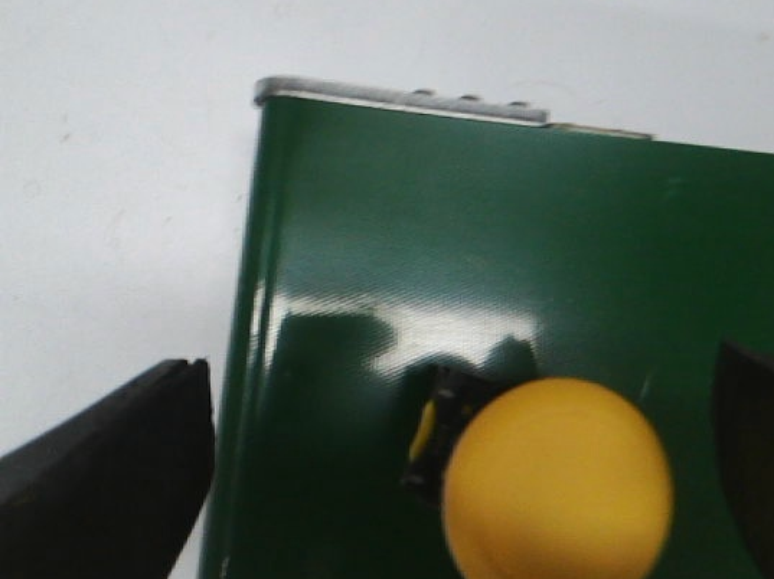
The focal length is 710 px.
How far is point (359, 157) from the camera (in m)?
0.19
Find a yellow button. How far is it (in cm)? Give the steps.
Position in the image: (558, 494)
Edges: (444, 497), (672, 497)
Size in pixels = 672 − 444 = 228 px
Real size ≈ 4.1 cm
Distance from the camera = focal length × real size ÷ size in pixels = 710 × 4.1 ÷ 228 = 12.8 cm
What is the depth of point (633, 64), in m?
0.27
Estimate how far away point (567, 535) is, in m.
0.12
